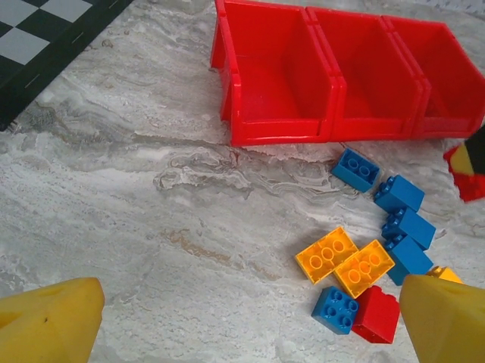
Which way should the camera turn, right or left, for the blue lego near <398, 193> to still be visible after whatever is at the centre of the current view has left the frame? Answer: Right
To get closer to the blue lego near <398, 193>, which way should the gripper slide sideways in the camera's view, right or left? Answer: Right
